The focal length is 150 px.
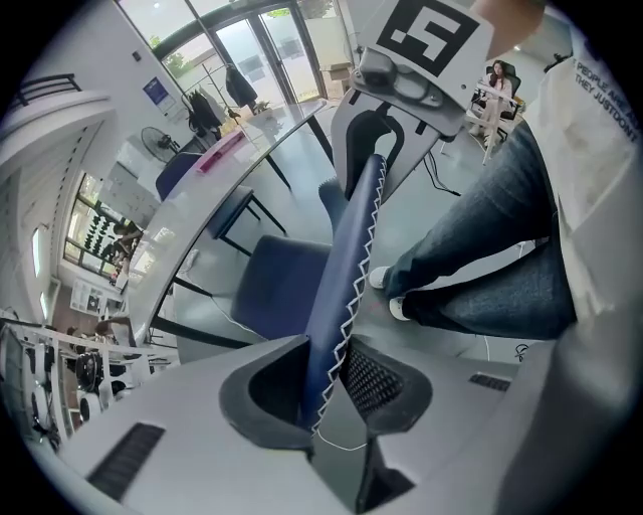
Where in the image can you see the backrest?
(347, 250)

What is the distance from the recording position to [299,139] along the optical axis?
1.86 m

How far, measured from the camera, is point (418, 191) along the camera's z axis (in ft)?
3.46

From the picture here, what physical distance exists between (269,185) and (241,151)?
47.89 inches

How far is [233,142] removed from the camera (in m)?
0.51

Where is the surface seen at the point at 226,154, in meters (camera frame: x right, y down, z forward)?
(-0.390, -0.438, 0.495)

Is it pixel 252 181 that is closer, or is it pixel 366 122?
pixel 366 122

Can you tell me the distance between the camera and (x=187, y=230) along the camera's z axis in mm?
339

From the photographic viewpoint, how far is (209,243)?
1.48m

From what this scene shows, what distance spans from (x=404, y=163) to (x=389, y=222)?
1.02 meters

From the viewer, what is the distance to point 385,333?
775 mm

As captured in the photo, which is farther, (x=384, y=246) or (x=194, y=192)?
(x=384, y=246)

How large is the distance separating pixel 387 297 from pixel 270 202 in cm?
133.1

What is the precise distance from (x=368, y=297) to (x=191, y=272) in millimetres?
1823

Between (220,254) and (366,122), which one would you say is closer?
(366,122)

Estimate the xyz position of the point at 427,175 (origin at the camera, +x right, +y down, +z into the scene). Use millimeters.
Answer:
(950, -749, 1082)

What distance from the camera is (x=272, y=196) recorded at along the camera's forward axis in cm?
145.3

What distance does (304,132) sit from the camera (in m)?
1.93
